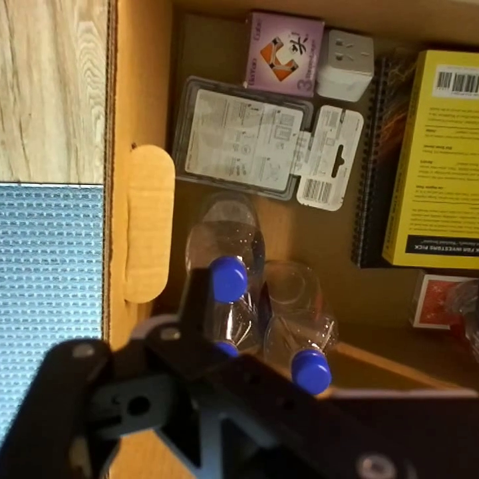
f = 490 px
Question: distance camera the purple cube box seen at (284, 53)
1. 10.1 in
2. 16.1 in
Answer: 2. 16.1 in

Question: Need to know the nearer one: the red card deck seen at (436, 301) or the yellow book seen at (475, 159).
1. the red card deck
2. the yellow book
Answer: 2. the yellow book

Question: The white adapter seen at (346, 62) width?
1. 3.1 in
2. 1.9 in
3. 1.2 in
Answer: 2. 1.9 in

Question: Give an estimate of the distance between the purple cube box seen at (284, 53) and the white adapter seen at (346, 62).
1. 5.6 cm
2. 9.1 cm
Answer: 1. 5.6 cm

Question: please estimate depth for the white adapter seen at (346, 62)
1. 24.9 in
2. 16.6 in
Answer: 2. 16.6 in

